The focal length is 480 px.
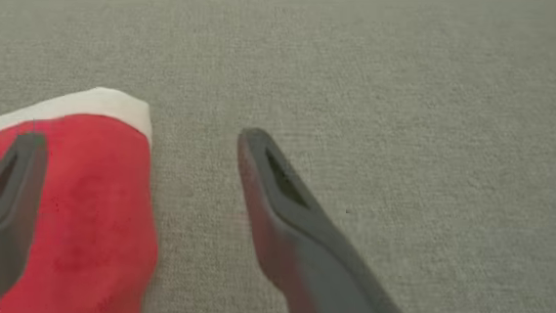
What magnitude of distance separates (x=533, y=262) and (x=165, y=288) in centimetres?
14.1

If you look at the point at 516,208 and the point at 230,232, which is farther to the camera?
the point at 516,208

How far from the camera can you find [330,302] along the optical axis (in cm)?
7.7

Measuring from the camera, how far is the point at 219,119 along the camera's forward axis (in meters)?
0.24

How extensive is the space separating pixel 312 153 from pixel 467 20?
174mm

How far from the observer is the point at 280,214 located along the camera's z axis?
9.2cm

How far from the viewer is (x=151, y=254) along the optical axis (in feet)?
0.53

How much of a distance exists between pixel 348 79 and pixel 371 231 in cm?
9.8

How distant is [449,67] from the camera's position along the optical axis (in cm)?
29.3

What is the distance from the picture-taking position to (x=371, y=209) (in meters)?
0.21

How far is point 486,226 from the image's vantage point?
8.59 inches

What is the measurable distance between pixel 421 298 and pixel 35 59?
0.23 meters

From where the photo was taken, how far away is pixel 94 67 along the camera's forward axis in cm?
25.9

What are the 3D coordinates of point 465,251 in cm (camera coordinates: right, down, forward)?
(7.1, 3.6, 20.8)

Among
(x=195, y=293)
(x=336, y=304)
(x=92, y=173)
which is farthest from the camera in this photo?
(x=195, y=293)

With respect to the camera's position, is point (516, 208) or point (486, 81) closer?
point (516, 208)

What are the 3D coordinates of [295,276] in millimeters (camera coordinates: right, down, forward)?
(3, 20, 85)

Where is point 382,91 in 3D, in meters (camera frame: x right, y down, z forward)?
(0.053, -0.035, 0.270)

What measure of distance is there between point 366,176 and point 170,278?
99 millimetres

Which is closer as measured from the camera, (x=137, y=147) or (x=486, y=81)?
(x=137, y=147)

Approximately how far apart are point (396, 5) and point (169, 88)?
0.18 metres

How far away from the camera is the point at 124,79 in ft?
0.83

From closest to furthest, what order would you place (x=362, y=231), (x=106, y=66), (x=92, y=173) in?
(x=92, y=173) < (x=362, y=231) < (x=106, y=66)
